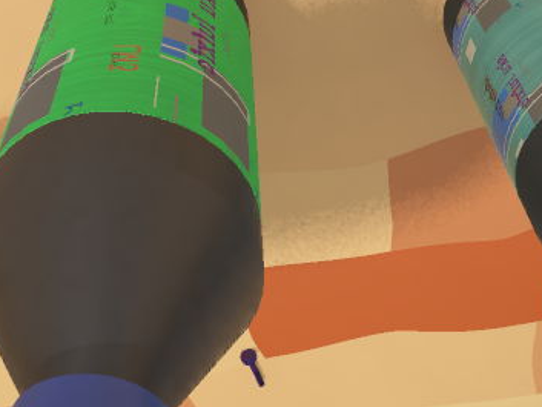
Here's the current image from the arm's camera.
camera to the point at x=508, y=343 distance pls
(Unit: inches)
14.5 in.
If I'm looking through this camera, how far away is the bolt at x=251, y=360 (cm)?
35.9 cm.
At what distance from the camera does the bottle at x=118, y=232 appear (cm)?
15.3 cm.
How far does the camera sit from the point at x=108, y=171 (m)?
0.157 m.
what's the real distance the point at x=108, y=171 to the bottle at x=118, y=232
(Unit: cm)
1.3 cm.
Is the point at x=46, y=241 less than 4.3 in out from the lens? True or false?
False.
